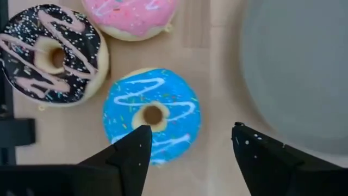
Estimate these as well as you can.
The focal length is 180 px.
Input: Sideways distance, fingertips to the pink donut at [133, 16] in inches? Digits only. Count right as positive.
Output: -1.7
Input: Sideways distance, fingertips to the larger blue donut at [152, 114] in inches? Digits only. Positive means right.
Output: -1.1
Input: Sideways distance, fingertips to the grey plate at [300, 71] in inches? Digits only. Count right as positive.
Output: 4.2
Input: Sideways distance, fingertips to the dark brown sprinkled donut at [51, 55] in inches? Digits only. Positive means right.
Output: -4.5
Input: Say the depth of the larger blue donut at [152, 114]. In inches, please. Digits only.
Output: 5.5
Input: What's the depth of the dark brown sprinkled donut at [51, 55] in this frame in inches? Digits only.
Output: 5.8
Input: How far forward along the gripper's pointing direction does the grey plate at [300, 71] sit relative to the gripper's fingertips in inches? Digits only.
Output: 2.6
